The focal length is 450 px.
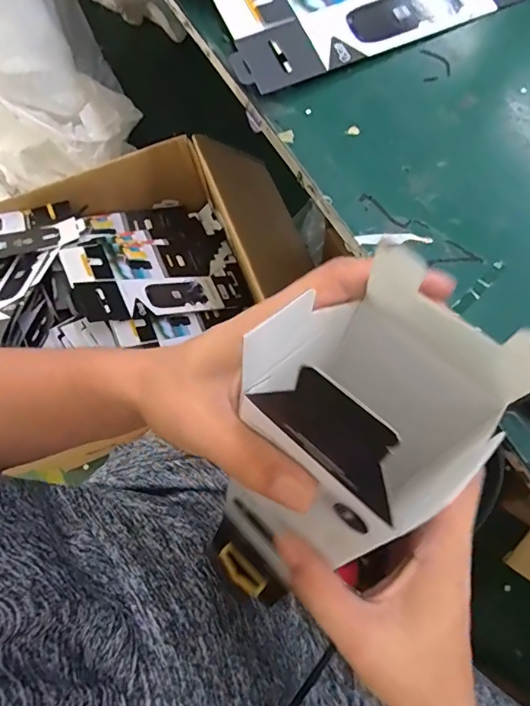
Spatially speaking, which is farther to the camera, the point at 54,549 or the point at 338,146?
the point at 338,146

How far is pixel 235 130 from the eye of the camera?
1.72 meters

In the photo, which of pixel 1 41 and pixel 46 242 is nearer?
pixel 46 242

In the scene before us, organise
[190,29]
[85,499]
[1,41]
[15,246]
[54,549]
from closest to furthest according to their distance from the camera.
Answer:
[54,549], [85,499], [190,29], [15,246], [1,41]

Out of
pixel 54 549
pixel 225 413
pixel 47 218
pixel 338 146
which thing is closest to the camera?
pixel 225 413

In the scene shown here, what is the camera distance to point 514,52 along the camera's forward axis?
18.88 inches

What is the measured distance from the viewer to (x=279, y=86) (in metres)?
0.47

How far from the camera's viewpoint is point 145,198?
932 millimetres

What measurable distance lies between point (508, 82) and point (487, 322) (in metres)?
0.27

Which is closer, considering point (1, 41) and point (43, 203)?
point (43, 203)

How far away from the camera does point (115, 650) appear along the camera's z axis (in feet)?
0.85

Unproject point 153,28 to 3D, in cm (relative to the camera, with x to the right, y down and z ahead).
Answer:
(-38.4, -111.4, 157.2)

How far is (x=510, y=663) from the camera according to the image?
38.59 inches

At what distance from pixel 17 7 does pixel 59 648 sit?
45.30 inches

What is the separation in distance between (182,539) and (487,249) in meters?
0.37

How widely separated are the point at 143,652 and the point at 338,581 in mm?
158

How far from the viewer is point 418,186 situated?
17.15 inches

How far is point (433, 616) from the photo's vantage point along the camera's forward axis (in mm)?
209

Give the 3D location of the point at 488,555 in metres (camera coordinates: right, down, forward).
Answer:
(0.489, 0.445, 0.995)

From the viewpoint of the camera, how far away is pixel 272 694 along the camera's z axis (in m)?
0.34

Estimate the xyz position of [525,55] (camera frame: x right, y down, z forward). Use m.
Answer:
(0.269, -0.306, 0.477)

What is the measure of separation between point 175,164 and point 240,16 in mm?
413

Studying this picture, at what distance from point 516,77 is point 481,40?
58 mm
